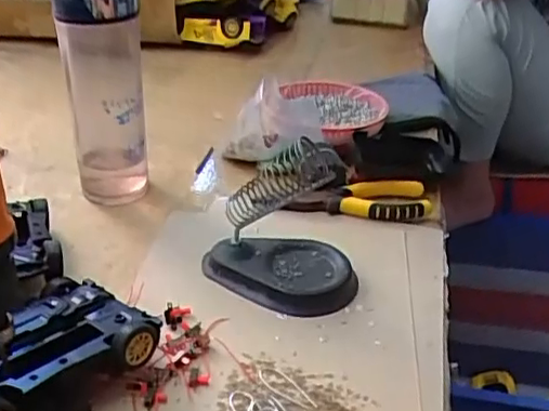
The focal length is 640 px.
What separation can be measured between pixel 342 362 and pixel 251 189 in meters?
0.143

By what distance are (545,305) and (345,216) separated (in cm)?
88.0

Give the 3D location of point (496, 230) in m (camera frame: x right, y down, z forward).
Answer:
(0.419, 0.048, 1.208)

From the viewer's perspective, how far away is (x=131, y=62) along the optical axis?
536 millimetres

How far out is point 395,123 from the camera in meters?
0.748

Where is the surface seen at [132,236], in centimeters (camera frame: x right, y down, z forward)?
(-12.1, 2.6, 54.9)

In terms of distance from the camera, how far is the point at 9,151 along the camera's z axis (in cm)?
66.7

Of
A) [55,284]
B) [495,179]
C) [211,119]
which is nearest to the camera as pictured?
[55,284]

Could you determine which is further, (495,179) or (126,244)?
(495,179)

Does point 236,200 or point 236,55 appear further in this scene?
point 236,55

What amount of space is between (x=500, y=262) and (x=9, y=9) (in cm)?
97.6

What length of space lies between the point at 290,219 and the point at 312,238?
0.034 metres

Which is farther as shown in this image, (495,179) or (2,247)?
(495,179)

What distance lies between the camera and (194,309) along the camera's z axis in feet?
1.496

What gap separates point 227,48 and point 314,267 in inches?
21.73

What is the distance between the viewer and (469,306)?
1282 mm

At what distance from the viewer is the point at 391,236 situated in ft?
1.825

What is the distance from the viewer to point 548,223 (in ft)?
4.017

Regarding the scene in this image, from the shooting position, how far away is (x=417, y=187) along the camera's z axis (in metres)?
0.617

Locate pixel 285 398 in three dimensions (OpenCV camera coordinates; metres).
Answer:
(0.007, 0.118, 0.393)

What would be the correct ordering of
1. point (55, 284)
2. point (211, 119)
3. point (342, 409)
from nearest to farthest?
point (342, 409), point (55, 284), point (211, 119)

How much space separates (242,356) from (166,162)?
0.280 m

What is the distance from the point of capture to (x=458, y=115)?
36.53 inches
